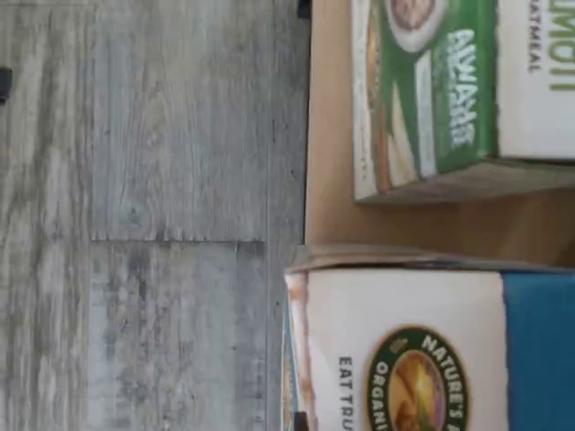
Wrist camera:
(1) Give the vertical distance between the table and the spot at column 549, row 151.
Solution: 0.202 meters.
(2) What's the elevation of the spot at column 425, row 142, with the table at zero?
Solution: 0.161 meters.
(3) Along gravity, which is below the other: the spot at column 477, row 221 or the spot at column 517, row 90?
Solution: The spot at column 477, row 221.
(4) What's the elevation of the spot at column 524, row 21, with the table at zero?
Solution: 0.203 meters.
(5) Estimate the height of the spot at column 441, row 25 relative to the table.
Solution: 0.181 meters.
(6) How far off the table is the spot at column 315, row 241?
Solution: 0.000 meters.
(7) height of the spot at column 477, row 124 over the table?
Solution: 0.200 meters.
